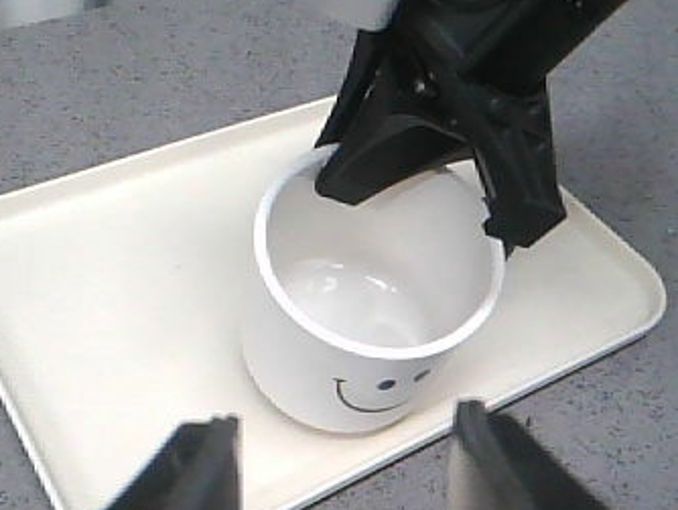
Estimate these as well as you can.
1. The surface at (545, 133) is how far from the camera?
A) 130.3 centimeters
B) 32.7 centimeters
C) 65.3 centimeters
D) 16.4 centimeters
B) 32.7 centimeters
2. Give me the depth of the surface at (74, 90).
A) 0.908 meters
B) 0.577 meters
B) 0.577 meters
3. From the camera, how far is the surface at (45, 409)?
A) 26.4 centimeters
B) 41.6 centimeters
B) 41.6 centimeters
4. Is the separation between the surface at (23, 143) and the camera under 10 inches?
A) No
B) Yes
A) No
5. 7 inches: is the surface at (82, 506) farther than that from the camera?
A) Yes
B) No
A) Yes
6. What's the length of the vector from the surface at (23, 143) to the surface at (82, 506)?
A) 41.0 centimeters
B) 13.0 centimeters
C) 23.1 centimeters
C) 23.1 centimeters
